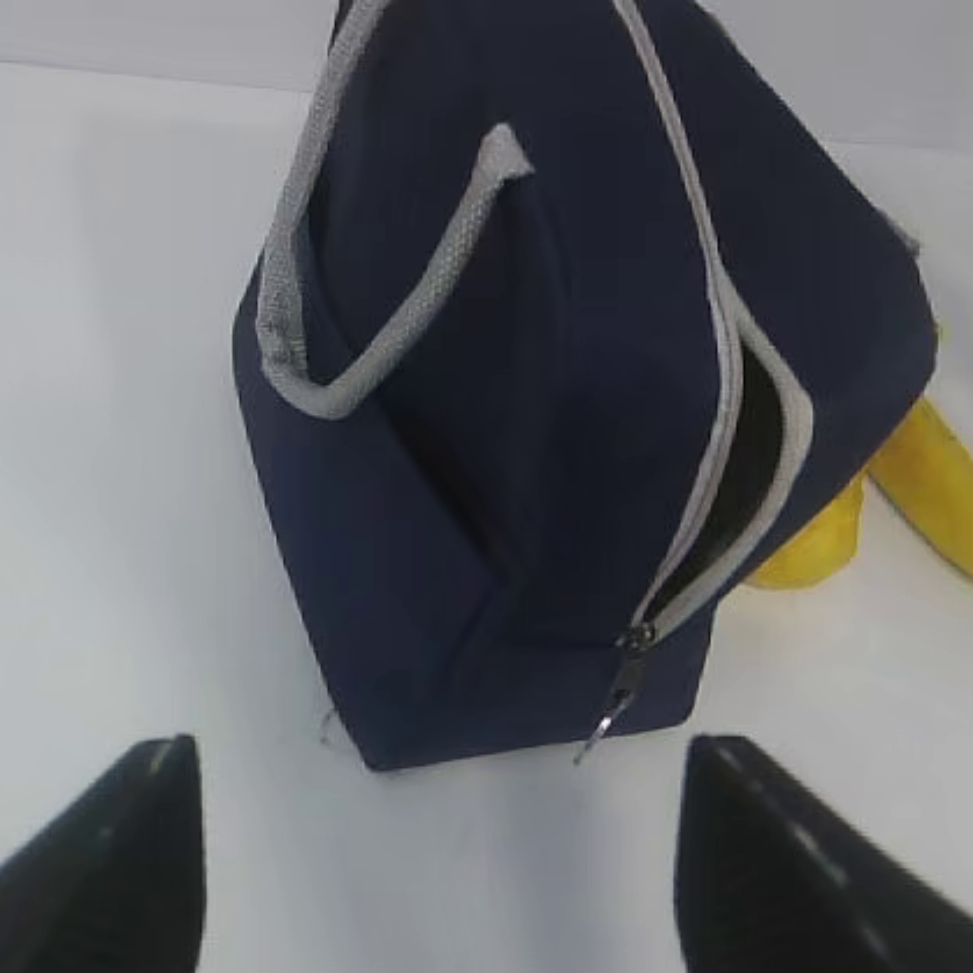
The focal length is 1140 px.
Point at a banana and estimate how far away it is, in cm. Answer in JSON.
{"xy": [930, 477], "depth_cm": 55.8}
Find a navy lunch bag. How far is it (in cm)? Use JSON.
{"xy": [579, 326], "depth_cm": 27.9}
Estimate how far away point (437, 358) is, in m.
0.330
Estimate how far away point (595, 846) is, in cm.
42.0
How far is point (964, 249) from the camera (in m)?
0.752
